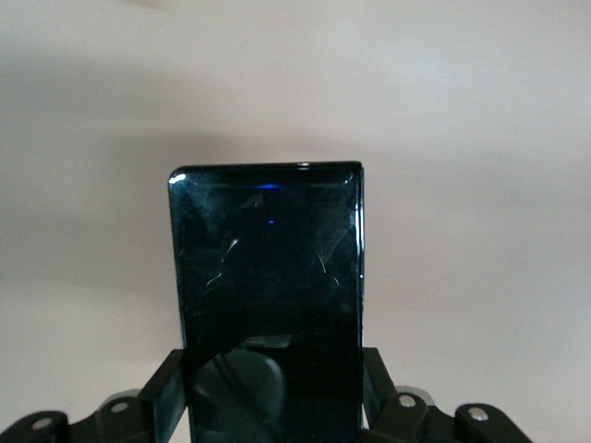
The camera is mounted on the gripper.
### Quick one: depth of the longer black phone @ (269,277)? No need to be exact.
around 13 cm

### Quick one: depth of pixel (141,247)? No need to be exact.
around 23 cm

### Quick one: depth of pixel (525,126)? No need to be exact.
around 24 cm

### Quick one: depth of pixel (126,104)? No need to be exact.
around 20 cm

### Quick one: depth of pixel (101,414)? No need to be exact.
around 11 cm

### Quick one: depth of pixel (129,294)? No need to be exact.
around 24 cm

